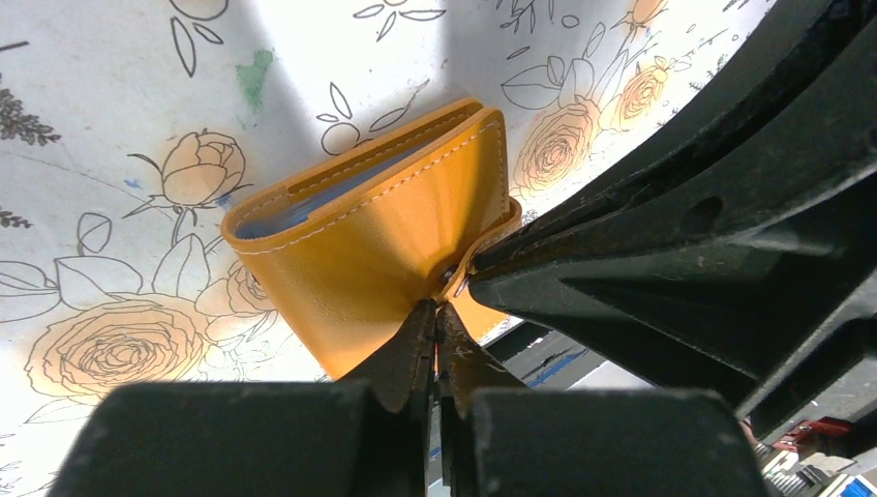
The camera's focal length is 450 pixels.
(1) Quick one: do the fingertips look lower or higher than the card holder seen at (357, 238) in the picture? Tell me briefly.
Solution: The fingertips are lower in the picture.
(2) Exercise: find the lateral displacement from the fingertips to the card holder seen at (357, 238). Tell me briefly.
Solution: 0.018 meters to the left or so.
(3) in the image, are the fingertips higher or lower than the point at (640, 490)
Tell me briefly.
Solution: In the image, the fingertips appear higher than the point at (640, 490).
